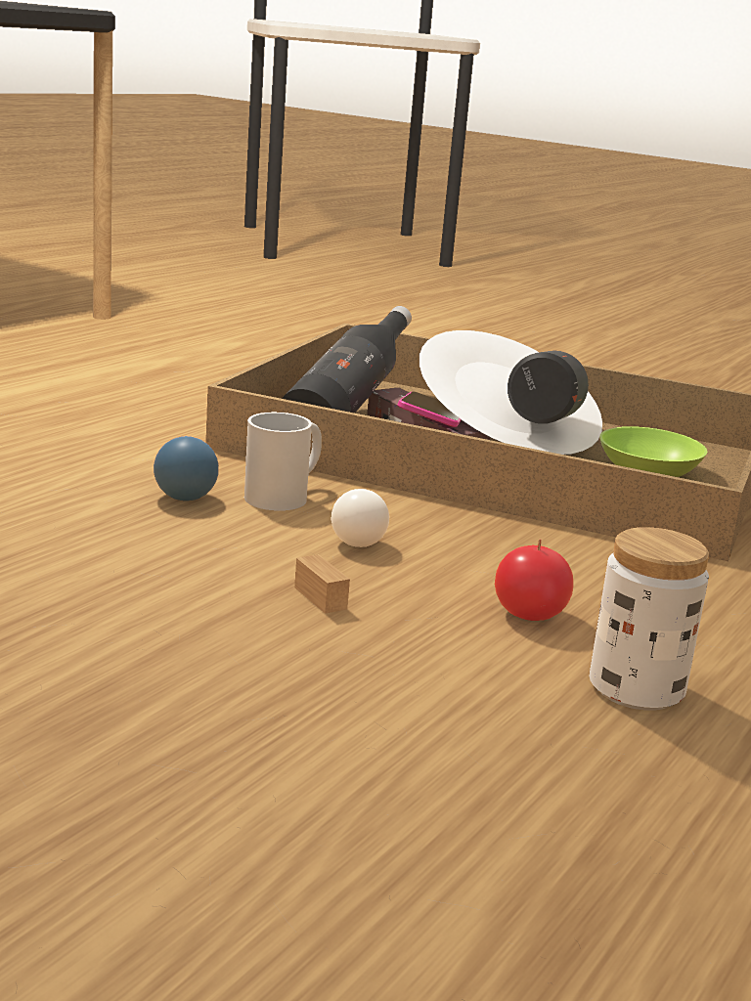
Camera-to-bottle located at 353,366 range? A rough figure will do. About 1.5 meters
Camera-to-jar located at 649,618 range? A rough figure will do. About 0.9 meters
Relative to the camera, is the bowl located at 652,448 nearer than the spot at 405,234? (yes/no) Yes
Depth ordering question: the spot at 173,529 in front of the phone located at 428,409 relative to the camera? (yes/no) Yes
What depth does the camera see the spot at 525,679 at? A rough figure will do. About 1.0 meters
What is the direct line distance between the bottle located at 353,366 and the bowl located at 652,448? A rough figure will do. About 0.4 meters
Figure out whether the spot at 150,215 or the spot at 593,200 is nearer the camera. The spot at 150,215
